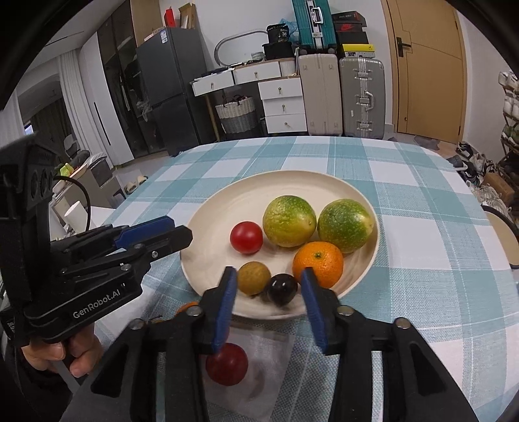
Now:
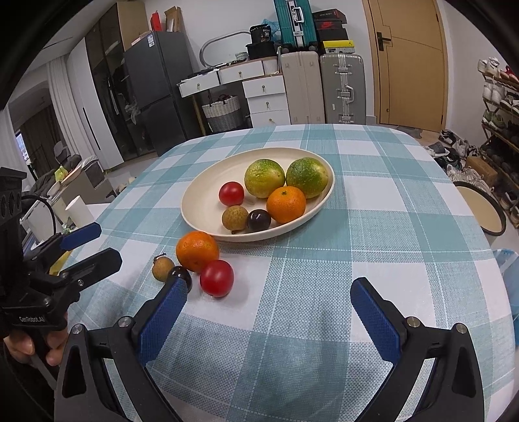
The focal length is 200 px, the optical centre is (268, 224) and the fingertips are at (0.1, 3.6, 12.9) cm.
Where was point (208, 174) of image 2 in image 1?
[218, 200]
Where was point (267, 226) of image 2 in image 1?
[292, 295]
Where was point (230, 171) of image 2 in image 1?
[244, 197]
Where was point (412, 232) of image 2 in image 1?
[455, 299]
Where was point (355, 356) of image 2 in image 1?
out of view
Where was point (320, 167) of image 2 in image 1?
[366, 217]
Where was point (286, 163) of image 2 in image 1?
[317, 199]
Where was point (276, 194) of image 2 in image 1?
[307, 256]
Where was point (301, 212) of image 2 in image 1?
[338, 279]
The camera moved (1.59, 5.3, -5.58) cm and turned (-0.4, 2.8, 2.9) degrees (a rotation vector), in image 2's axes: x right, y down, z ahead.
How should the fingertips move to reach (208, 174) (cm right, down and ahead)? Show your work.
In image 1: (218, 200)
Lens distortion: too large to triangulate
Estimated depth: about 30.7 cm
Right of the camera: about -9.8 cm
Down from the camera: about -8.0 cm
Offset = (right, down, depth) - fingertips = (-9.8, -8.0, 30.7) - (0.1, 3.6, 12.9) = (-9.9, -11.6, 17.8) cm
Between the fingers? no
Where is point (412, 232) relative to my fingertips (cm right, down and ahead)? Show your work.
In image 1: (455, 299)
Lens distortion: too large to triangulate
Estimated depth: about 18.1 cm
Right of the camera: about 16.1 cm
Down from the camera: about 0.9 cm
Offset = (right, down, depth) - fingertips = (16.1, 0.9, 18.1) - (0.1, 3.6, 12.9) = (16.0, -2.7, 5.2) cm
Between the fingers? no
